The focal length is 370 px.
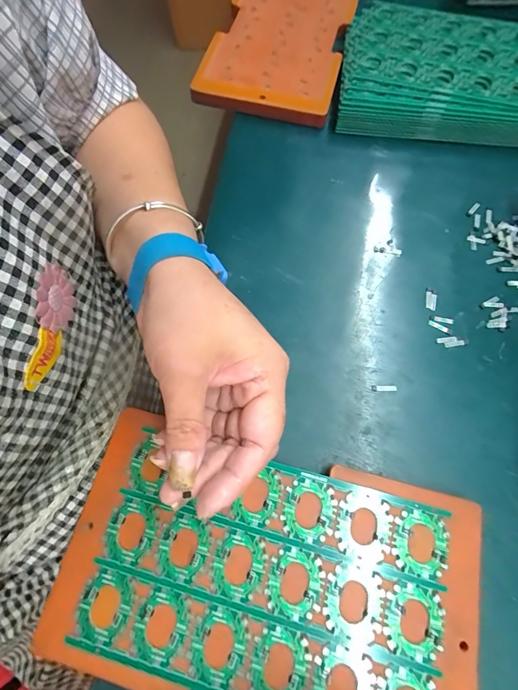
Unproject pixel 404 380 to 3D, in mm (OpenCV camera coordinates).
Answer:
(108, 25, 275)

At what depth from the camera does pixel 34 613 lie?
0.33 m

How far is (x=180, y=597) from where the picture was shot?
0.22 m

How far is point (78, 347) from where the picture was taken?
0.24 meters

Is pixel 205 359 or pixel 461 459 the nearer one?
pixel 205 359

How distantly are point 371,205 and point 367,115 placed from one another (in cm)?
9.3

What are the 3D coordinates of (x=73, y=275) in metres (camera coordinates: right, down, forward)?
(-0.118, -0.045, 0.231)

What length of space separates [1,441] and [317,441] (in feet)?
0.63

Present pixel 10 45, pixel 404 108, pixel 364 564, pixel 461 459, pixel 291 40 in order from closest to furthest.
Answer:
pixel 10 45 → pixel 364 564 → pixel 461 459 → pixel 404 108 → pixel 291 40

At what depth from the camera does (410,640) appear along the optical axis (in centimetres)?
21.3

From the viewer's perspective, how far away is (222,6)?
1.09 m

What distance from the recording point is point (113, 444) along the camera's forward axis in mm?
249

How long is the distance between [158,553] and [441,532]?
17.0 centimetres

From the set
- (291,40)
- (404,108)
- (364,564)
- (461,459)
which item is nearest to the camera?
(364,564)

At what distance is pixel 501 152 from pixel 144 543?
0.45 meters

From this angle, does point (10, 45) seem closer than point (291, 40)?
Yes

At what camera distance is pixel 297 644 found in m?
0.21

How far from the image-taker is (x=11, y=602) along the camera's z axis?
33.4 cm

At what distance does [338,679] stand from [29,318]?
25.3cm

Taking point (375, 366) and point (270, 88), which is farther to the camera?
point (270, 88)

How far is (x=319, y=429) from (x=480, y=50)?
39.8cm

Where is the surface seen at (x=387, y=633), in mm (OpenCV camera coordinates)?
(71, 158, 214)

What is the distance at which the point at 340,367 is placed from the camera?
280 mm
